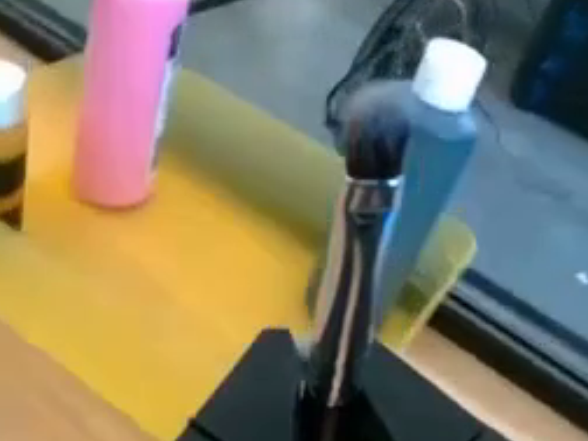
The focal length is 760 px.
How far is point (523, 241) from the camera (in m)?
2.108
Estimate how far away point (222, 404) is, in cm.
7.9
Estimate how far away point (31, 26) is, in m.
0.570
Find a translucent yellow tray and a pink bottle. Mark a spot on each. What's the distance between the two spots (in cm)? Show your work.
Translucent yellow tray: pixel (208, 290), depth ≈ 42.2 cm
Pink bottle: pixel (131, 54), depth ≈ 39.1 cm
Offset across the image ≈ 12.9 cm
Depth offset = 42.2 - 39.1 = 3.1 cm
Straight-line distance = √(offset across the image² + depth offset²) = √(12.9² + 3.1²) = 13.3 cm
